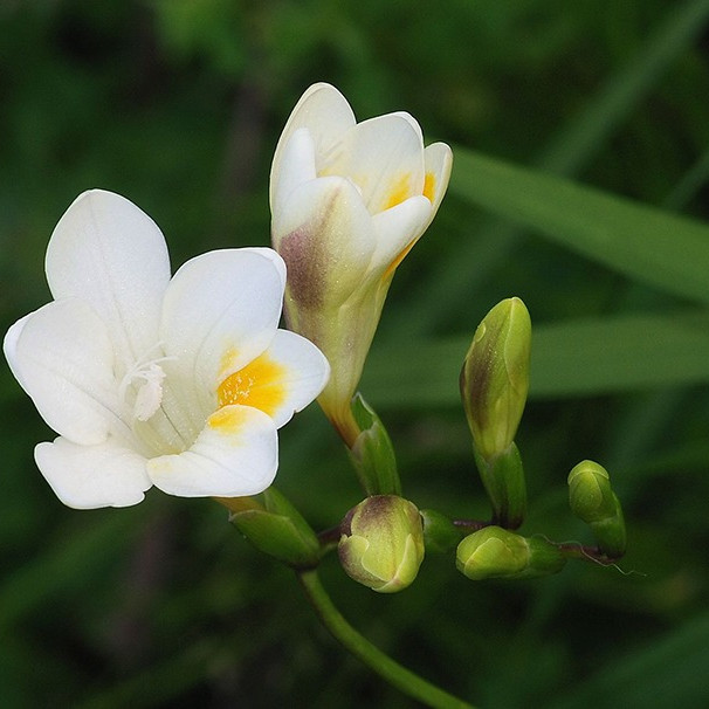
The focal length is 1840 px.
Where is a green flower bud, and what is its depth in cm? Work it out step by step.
Position in the image: (497, 377)
Endpoints: (486, 459), (508, 298)
Span in pixels = √((508 − 486)² + (459 − 298)²) = 162 px
Physical span ≈ 1.9 cm
Distance from the camera = focal length × physical span ÷ span in pixels = 1840 × 1.9 ÷ 162 = 21.6 cm
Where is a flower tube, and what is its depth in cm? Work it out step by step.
Position in the image: (348, 224)
Endpoints: (341, 94), (344, 438)
Span in pixels = √((344 − 341)² + (438 − 94)²) = 344 px
Physical span ≈ 3.9 cm
Distance from the camera = focal length × physical span ÷ span in pixels = 1840 × 3.9 ÷ 344 = 20.9 cm
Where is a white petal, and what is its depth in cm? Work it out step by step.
Position in the image: (111, 267)
Endpoints: (81, 194), (144, 353)
Span in pixels = √((144 − 81)² + (353 − 194)²) = 171 px
Physical span ≈ 2.0 cm
Distance from the camera = focal length × physical span ÷ span in pixels = 1840 × 2.0 ÷ 171 = 21.5 cm
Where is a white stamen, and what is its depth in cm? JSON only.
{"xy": [148, 385], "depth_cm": 21.1}
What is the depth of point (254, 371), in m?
0.20
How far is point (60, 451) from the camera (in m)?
0.20
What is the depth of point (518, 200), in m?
0.26
